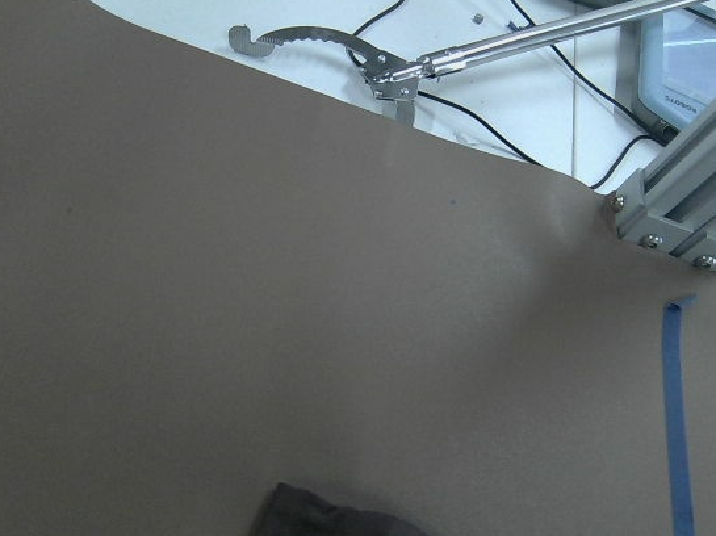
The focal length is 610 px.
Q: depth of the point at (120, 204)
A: 257 mm.
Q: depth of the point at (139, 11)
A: 464 mm.
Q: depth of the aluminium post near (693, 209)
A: 299 mm.
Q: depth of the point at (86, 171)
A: 261 mm.
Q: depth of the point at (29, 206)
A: 246 mm.
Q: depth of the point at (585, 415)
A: 265 mm.
